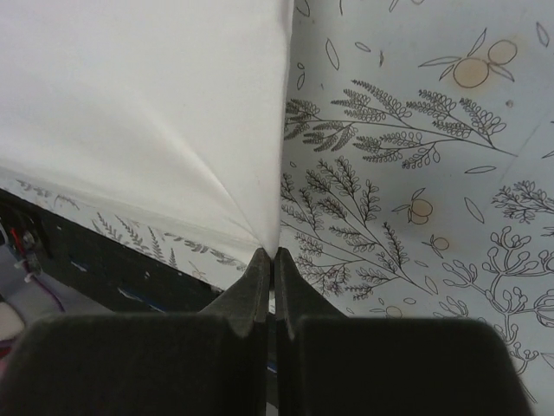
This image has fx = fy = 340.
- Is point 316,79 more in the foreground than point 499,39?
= No
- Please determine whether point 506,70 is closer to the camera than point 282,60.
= Yes
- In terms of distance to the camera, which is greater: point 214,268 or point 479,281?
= point 214,268
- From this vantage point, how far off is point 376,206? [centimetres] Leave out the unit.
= 17.0
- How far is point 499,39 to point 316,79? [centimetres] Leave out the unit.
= 7.0
